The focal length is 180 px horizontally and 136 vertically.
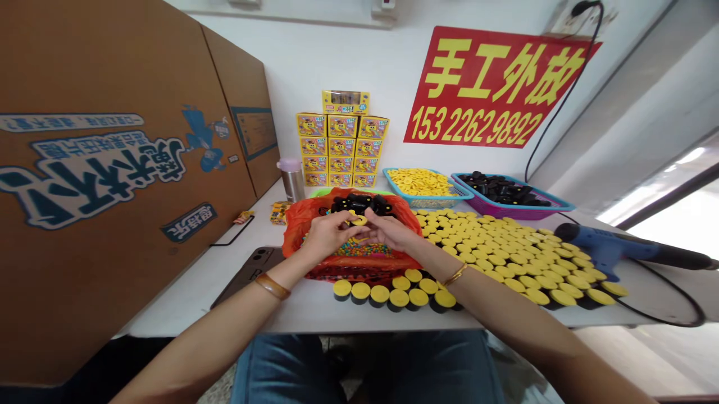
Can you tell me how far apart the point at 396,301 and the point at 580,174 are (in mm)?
1115

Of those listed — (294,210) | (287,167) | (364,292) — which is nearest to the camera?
(364,292)

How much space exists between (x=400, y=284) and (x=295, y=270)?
191 millimetres

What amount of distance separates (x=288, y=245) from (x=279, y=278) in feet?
0.322

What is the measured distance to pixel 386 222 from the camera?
31.8 cm

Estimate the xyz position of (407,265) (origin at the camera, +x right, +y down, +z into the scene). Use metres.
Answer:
(0.094, 0.147, 0.312)

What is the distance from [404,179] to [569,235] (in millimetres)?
513

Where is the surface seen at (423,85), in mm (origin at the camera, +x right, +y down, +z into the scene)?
(263, -590, 674)

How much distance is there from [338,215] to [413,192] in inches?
18.88

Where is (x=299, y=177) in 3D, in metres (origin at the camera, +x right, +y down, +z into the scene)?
(-0.182, -0.115, 0.596)

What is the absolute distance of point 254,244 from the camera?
443mm

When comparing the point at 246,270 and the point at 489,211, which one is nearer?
the point at 246,270

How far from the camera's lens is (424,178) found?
73.0 centimetres

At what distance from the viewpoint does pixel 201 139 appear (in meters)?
0.361

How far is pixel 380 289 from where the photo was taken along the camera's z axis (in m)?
0.306

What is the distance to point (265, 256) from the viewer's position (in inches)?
15.74

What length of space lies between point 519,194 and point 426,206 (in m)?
0.360

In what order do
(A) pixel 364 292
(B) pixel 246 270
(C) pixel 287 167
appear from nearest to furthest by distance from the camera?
(A) pixel 364 292
(B) pixel 246 270
(C) pixel 287 167

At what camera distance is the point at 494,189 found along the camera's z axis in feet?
2.292

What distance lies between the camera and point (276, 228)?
510mm

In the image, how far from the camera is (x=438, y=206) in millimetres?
656

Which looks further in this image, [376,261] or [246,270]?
[246,270]

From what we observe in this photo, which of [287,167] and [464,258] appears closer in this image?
[464,258]
